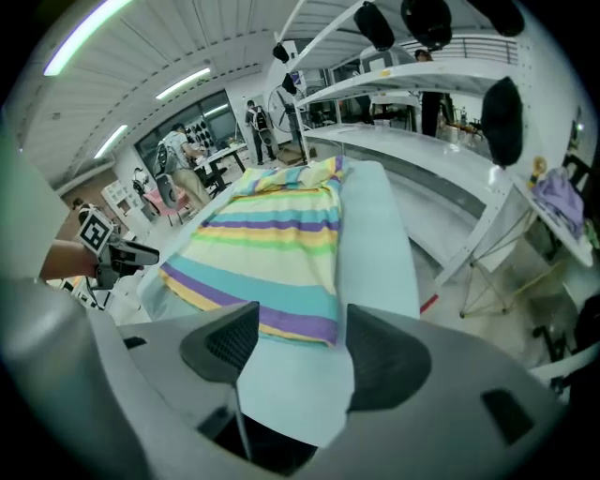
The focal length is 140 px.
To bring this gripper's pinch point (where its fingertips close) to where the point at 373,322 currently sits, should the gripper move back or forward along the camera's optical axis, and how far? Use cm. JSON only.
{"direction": "back", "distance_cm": 4.4}

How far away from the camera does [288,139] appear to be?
13.008 ft

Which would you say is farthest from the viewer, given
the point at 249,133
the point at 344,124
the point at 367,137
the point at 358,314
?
the point at 249,133

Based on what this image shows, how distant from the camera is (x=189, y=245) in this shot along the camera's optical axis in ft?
1.06

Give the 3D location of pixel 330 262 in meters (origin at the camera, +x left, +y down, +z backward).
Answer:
(-0.040, 0.037, -0.189)

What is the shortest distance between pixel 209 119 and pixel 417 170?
5.33 meters

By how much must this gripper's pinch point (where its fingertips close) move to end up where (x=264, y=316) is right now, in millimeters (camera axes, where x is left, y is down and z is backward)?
(38, 46, -52)

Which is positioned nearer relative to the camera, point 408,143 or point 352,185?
point 352,185

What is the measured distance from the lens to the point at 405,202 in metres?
0.93

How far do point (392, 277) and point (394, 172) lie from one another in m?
1.60

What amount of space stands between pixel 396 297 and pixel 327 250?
0.11 m

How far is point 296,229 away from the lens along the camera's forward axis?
257 mm

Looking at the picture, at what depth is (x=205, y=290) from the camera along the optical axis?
0.21 meters

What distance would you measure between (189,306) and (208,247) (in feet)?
0.46

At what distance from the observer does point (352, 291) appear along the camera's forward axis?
0.16 meters

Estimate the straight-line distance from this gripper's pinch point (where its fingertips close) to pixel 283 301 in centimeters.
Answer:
6.9

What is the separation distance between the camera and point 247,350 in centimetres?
7.2

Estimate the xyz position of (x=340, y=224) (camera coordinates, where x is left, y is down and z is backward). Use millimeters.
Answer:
(-69, -20, -245)

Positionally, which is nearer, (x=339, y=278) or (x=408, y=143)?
(x=339, y=278)

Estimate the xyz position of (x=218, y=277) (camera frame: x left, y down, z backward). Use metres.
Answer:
(0.144, 0.072, -0.223)

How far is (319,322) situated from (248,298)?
102 millimetres

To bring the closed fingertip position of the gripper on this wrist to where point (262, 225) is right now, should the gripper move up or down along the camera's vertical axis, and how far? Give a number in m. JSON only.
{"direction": "up", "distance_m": 0.076}

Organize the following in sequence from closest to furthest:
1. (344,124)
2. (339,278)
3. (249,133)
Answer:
(339,278) < (344,124) < (249,133)

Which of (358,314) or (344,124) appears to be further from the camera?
(344,124)

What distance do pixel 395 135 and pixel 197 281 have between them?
1.32 meters

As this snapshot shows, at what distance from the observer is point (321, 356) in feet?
0.40

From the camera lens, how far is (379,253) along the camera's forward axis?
0.19 meters
